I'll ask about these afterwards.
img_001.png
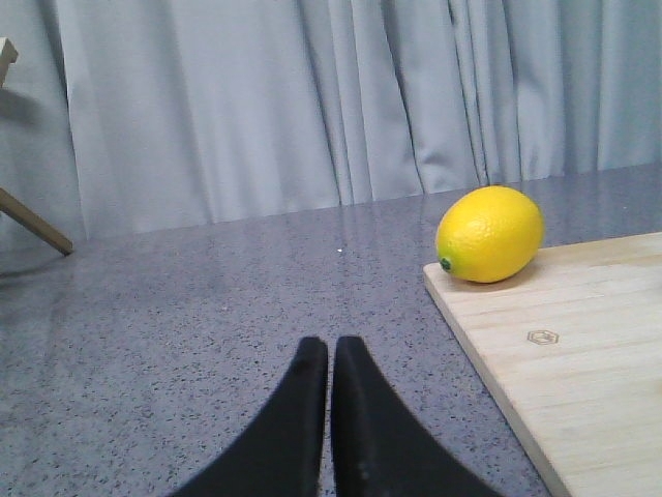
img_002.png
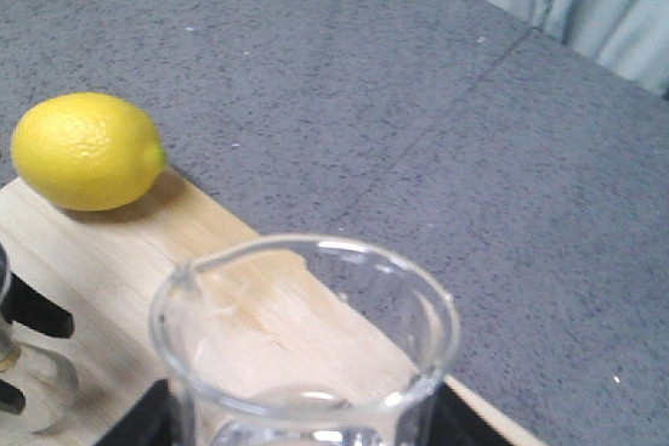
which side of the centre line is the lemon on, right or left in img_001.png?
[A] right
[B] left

[A]

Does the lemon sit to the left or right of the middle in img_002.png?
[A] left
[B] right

[A]

